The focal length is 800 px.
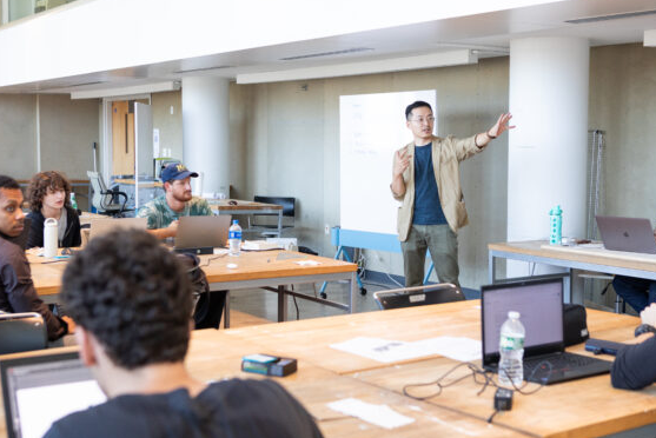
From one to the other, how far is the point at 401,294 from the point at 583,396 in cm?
141

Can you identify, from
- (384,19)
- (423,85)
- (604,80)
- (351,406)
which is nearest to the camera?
(351,406)

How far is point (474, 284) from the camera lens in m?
7.82

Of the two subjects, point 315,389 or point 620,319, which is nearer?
point 315,389

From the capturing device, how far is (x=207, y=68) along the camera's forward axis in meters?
8.95

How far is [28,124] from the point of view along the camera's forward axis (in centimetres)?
1521

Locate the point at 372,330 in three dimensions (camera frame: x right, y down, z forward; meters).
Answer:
(0.17, 0.43, 3.06)

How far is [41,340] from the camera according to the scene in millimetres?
2757

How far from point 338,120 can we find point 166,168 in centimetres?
442

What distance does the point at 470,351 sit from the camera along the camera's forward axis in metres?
2.74

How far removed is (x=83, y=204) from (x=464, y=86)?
1009 centimetres

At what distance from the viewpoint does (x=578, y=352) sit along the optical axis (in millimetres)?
2776

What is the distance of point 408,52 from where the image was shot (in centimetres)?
714

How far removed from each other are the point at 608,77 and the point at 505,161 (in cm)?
121

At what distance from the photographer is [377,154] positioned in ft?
24.9

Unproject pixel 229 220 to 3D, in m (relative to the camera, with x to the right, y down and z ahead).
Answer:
(-0.65, 0.01, 5.26)

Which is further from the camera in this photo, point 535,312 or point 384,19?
point 384,19

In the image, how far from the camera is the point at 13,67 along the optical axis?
11696mm

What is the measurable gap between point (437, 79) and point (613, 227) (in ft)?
11.6

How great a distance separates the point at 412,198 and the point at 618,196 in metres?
1.85

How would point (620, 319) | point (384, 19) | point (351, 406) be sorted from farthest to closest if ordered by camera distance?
point (384, 19), point (620, 319), point (351, 406)

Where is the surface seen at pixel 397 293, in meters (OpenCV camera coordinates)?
(0.31, 0.34, 3.62)

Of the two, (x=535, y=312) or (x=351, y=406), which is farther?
(x=535, y=312)
